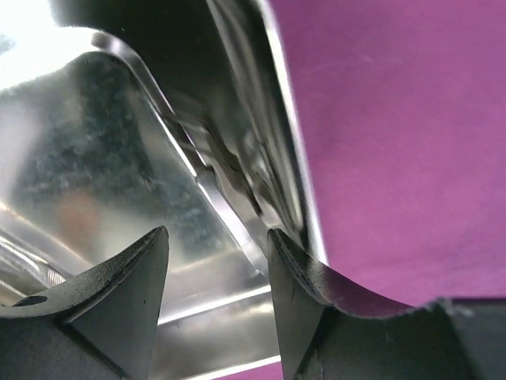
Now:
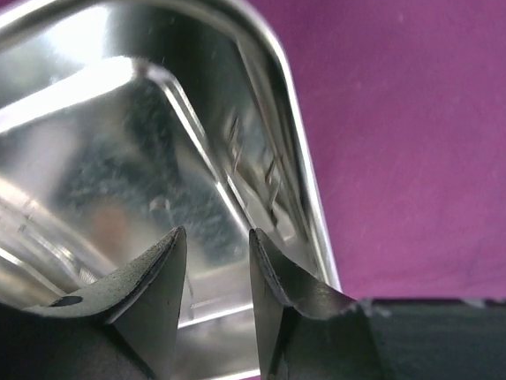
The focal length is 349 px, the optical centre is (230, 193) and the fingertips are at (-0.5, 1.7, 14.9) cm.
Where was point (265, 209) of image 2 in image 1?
[249, 199]
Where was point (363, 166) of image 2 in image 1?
[363, 150]
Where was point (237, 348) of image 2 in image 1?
[225, 343]
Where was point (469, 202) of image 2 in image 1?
[466, 188]
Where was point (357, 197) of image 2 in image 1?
[353, 183]
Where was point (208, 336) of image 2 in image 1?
[192, 331]
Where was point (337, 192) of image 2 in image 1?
[333, 178]
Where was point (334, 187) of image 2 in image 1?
[330, 173]
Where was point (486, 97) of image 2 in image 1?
[497, 76]
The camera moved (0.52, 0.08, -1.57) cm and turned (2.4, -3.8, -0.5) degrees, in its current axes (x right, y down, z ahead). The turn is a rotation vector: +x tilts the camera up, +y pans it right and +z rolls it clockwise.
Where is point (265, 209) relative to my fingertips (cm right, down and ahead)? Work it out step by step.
In image 1: (249, 199)
Lens distortion: small
Corrected for the turn = (249, 199) rotated by (-2.4, 3.8, 0.5) degrees = (272, 214)
Shift in x = 272 - 265 = 7 px, too small to triangulate
Estimated depth: about 17.2 cm
Right of the camera = (x - centre x) * depth / focal length = (265 - 230) * 17.2 / 349 = 1.7 cm
Down from the camera = (y - centre y) * depth / focal length = (209 - 193) * 17.2 / 349 = 0.8 cm
From the fingertips = (right, down, depth) - fingertips = (1.7, 0.8, 17.2) - (-0.5, 1.7, 14.9) = (2.2, -0.9, 2.3) cm
Between the fingers? no
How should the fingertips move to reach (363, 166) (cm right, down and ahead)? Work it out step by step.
In image 1: (363, 150)
Lens distortion: small
Corrected for the turn = (363, 150) rotated by (-2.4, 3.8, 0.5) degrees = (390, 165)
Shift in x = 390 - 363 = 27 px
Pixels from centre = 390 - 230 = 160 px
Depth = (focal length * move right - pixels from centre * move ahead) / shift = (349 * 0.52 - 160 * (-1.57)) / 27 = (181.48 - (-251.2)) / 27 = 432.68 / 27 = 16.0 cm
Right of the camera = (x - centre x) * depth / focal length = (363 - 230) * 16.0 / 349 = 6.1 cm
Down from the camera = (y - centre y) * depth / focal length = (166 - 193) * 16.0 / 349 = -1.2 cm
From the fingertips = (right, down, depth) - fingertips = (6.1, -1.2, 16.0) - (-0.5, 1.7, 14.9) = (6.6, -2.9, 1.1) cm
Between the fingers? no
